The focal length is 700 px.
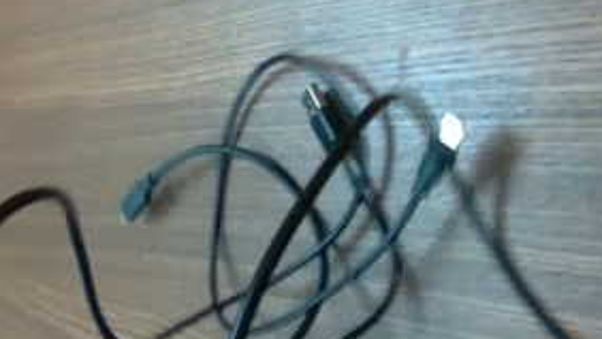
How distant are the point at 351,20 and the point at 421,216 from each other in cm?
8.7

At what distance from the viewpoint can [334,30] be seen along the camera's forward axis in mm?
294

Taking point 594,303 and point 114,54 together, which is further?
point 114,54

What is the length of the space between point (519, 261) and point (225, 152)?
0.515ft

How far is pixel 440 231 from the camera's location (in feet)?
0.850

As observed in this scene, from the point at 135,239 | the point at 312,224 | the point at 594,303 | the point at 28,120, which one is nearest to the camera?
the point at 594,303

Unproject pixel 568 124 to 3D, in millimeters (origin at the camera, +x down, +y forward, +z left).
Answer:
(-15, 227, -88)

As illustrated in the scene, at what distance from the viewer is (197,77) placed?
1.167 feet

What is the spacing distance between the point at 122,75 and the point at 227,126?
0.097 m

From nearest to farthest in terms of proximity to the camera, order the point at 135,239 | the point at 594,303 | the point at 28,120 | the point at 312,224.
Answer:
the point at 594,303 < the point at 312,224 < the point at 135,239 < the point at 28,120

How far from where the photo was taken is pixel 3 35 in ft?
1.672

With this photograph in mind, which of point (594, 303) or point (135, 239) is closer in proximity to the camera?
point (594, 303)

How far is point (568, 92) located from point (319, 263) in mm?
126

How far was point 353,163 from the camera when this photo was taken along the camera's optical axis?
0.287 metres

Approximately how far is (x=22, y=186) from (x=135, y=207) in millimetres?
143

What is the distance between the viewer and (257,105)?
326 mm

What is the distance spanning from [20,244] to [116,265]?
0.398 feet

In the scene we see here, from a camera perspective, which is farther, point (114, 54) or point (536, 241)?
point (114, 54)

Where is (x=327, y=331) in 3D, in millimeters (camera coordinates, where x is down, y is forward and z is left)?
(69, 296, -11)

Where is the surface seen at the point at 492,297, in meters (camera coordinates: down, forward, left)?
(0.045, 0.245, -0.067)

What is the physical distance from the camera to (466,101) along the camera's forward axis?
25.2 cm

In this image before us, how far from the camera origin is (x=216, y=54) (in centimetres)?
34.5

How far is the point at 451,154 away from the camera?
0.256m
